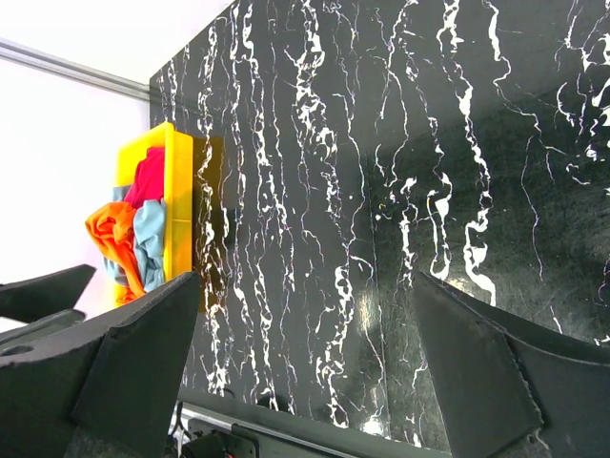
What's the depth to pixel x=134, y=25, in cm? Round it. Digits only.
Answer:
71
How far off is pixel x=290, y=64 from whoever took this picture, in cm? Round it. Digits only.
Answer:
56
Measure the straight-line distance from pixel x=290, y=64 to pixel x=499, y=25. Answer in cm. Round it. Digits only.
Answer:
30
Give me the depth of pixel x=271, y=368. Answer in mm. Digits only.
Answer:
564
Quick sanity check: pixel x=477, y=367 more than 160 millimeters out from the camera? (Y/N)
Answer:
N.
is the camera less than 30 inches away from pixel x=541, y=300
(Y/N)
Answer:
Y.
